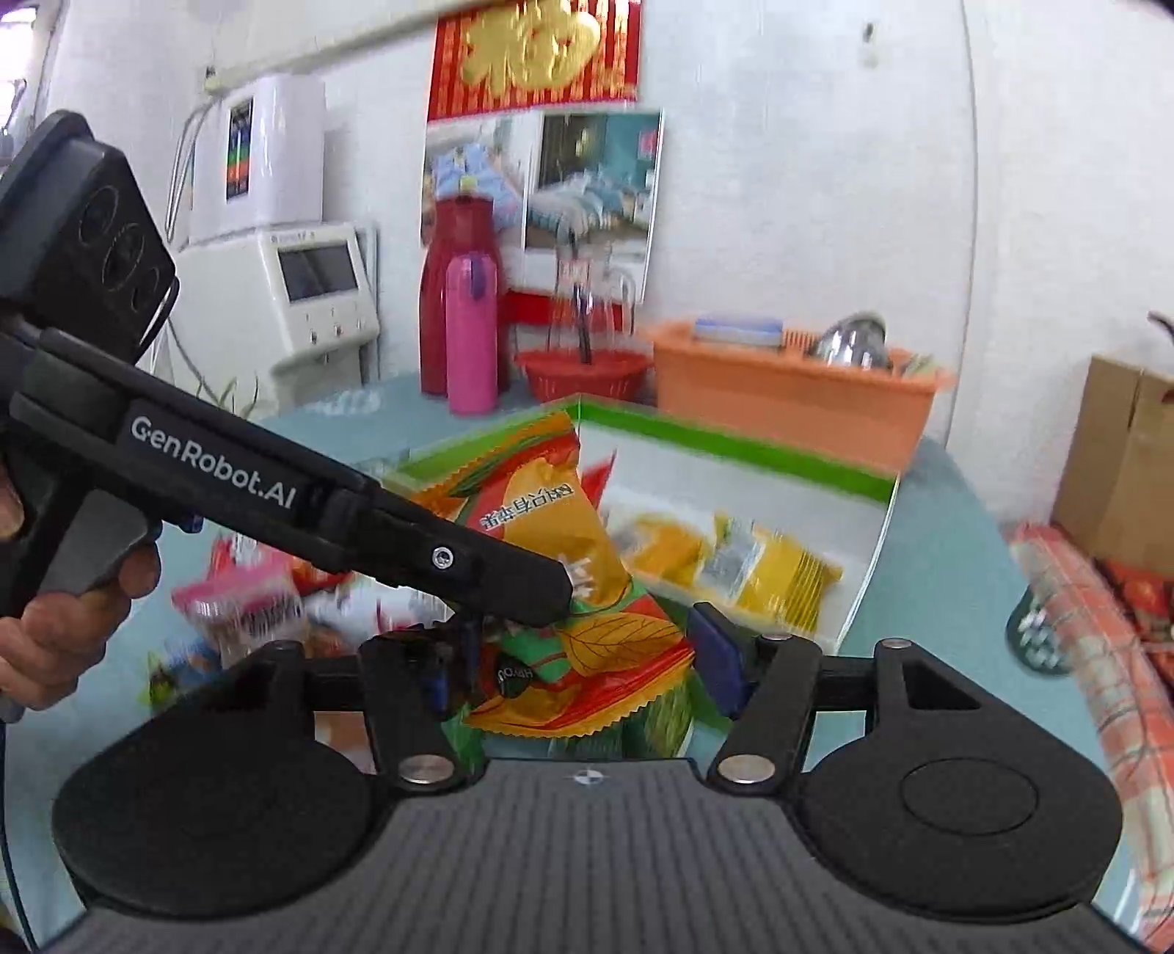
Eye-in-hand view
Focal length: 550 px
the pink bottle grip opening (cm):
6.3
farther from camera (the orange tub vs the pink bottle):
pink bottle
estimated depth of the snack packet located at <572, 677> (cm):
12.1
